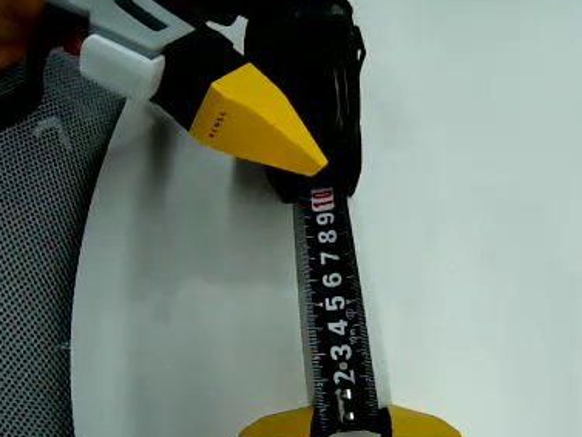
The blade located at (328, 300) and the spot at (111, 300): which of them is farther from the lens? The spot at (111, 300) is deeper.
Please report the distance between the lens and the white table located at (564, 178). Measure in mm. Looks like 141 mm.
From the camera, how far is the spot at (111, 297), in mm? Depth: 162 mm.
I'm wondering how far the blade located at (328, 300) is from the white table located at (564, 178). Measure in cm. Somewhere around 15.6 cm.
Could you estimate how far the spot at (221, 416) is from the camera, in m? The camera is 0.125 m from the spot at (221, 416).
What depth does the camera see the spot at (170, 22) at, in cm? Somewhere near 10.1 cm.
